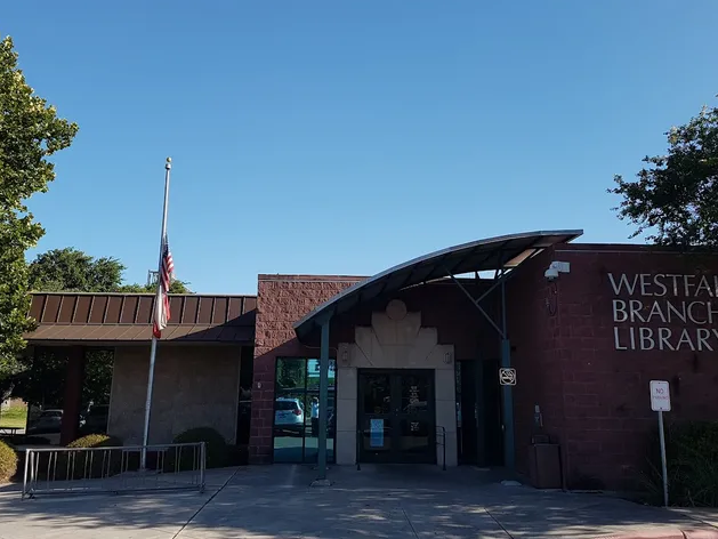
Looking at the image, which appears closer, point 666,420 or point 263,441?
point 666,420

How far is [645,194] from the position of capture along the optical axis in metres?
13.8

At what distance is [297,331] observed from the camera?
16.9 metres

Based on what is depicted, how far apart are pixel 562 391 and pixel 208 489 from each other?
293 inches

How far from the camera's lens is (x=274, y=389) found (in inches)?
713

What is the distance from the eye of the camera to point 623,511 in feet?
36.6

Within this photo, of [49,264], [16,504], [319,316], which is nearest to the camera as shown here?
[16,504]

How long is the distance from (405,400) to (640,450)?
21.5 ft

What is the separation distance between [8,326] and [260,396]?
6753mm

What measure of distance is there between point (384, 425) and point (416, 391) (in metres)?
1.27

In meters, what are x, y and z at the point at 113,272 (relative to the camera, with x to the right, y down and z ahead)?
(-18.16, 0.20, 48.82)

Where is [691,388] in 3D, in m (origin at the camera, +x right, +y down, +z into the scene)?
(6.86, 2.46, 13.60)

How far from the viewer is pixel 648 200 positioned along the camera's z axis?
45.3 ft

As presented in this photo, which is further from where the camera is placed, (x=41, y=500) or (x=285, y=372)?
(x=285, y=372)

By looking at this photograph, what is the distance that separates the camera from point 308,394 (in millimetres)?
18316

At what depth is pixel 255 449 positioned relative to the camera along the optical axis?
17.7 m

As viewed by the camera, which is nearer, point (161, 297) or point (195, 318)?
point (161, 297)

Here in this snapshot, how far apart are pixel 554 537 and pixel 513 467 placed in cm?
541

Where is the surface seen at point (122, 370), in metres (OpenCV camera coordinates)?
(-7.33, 3.12, 20.58)

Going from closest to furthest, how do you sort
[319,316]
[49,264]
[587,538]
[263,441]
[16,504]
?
1. [587,538]
2. [16,504]
3. [319,316]
4. [263,441]
5. [49,264]

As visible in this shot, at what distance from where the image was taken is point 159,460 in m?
16.2

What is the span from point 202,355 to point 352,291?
7.96 meters

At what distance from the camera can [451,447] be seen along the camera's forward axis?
58.1 ft
